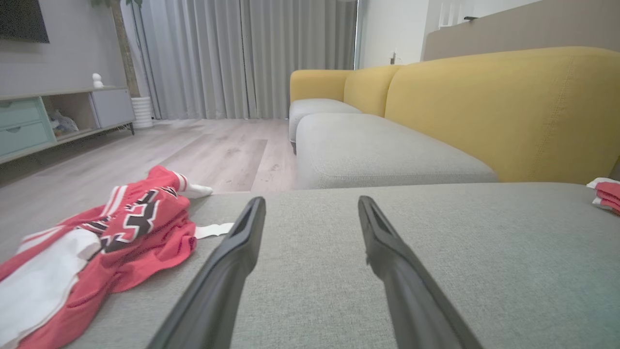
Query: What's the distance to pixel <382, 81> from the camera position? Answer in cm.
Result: 166.3
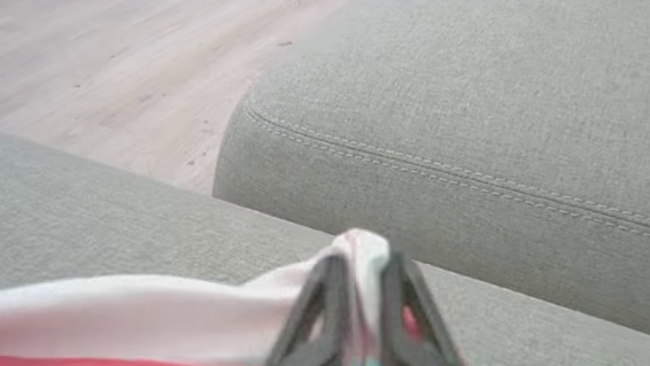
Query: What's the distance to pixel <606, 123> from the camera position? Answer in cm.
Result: 34.4
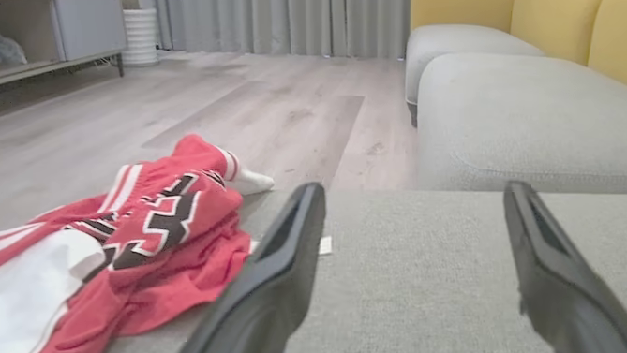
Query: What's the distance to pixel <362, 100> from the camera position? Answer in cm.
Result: 237.5
